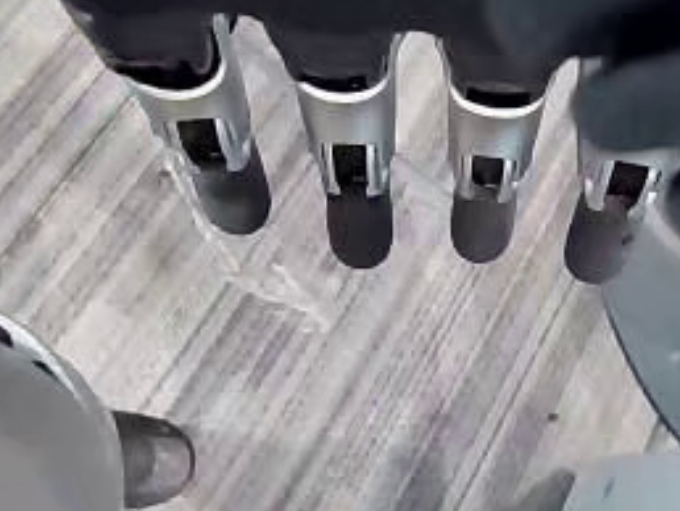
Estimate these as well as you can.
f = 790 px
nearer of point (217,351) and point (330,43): point (330,43)
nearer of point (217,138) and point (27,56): point (217,138)
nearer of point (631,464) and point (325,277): point (631,464)
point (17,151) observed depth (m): 0.647
